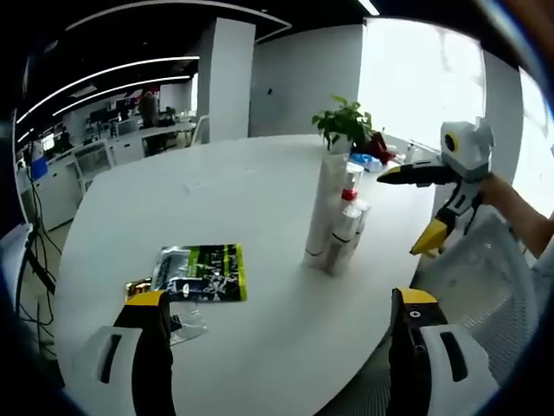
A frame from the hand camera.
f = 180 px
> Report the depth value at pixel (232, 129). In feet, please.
9.0 ft.
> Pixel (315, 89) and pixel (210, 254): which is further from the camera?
Pixel (315, 89).
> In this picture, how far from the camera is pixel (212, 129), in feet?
8.3 ft.
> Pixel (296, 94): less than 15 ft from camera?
Yes.
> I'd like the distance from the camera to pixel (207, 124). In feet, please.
8.1 ft.
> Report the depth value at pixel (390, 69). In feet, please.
5.0 ft.
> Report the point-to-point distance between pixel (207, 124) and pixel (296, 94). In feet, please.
5.0 ft.
